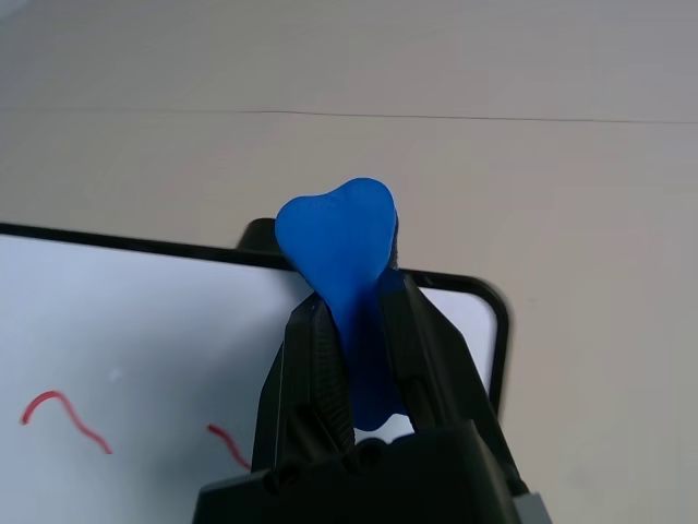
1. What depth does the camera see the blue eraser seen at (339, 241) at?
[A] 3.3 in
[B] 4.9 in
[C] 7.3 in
B
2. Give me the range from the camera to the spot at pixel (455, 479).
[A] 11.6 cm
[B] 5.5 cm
B
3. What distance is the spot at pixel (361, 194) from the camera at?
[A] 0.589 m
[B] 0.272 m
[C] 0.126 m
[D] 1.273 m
C
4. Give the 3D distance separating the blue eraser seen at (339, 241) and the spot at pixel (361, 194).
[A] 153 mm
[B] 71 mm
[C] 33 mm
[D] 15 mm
D
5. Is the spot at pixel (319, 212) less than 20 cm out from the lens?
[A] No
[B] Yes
B
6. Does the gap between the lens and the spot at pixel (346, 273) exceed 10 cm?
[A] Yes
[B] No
A
